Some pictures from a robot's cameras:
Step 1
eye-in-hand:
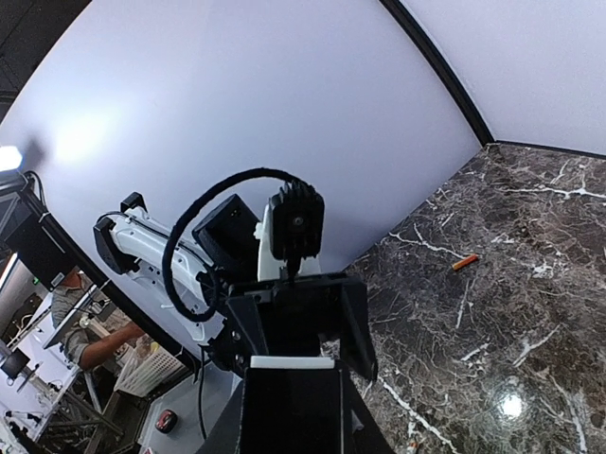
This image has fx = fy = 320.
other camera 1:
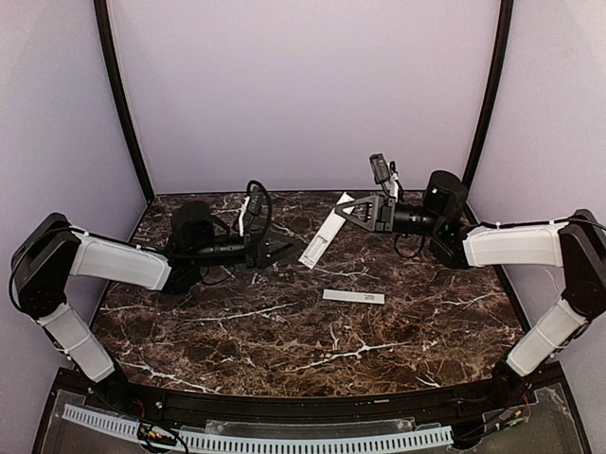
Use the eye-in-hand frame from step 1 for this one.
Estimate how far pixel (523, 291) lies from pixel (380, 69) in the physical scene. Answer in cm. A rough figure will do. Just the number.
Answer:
57
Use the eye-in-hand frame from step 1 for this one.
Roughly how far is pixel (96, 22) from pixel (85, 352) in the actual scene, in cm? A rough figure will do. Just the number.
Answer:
122
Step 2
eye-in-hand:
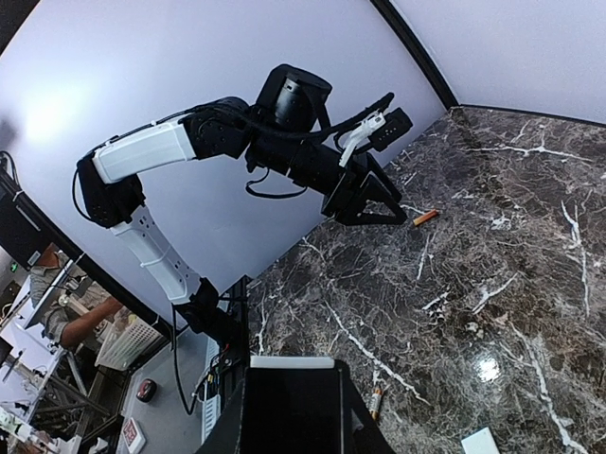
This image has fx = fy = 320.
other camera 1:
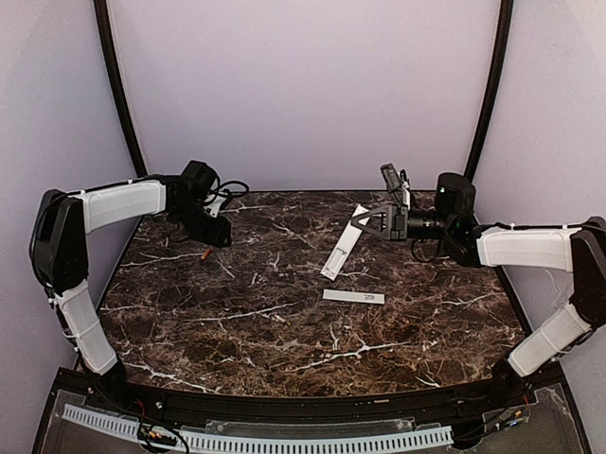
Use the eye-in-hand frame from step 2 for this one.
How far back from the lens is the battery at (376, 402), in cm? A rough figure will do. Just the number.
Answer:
32
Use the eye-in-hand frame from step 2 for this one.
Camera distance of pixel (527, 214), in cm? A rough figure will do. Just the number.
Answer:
35
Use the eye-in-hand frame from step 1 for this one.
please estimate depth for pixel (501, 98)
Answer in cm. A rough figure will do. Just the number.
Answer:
57
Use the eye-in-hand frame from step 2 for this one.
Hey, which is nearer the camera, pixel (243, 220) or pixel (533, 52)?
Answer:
pixel (533, 52)
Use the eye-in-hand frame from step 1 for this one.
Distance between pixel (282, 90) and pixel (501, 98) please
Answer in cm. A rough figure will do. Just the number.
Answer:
49
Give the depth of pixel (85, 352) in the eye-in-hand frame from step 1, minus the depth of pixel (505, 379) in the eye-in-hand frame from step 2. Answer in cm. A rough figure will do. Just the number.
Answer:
86
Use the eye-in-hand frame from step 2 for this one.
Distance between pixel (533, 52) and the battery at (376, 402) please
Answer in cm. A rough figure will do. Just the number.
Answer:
59
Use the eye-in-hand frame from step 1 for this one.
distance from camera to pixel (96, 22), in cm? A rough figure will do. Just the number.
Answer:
58
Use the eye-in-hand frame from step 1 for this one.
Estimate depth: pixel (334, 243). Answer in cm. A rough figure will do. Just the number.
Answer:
78
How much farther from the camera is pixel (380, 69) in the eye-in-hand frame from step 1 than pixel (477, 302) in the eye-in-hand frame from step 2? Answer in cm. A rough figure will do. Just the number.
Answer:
35
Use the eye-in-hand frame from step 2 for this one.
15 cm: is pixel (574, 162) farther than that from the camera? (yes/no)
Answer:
Yes
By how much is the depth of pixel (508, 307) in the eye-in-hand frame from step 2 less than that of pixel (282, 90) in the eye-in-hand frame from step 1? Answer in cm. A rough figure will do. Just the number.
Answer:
38
